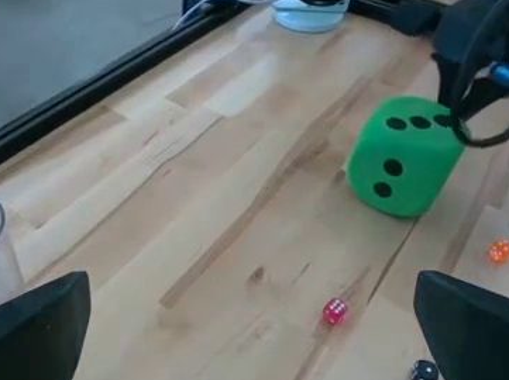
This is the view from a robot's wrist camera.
Say whether the orange die at (502, 247) is less than 30 in from the pincer tips. Write 1 for yes and 0 for no.
Answer: 1
The green die at (409, 149) sits on which side of the fingers, left or right?
Answer: right
How far forward must the end effector still travel before its fingertips come level with the green die at (409, 149)? (in inches)
Answer: 10.3
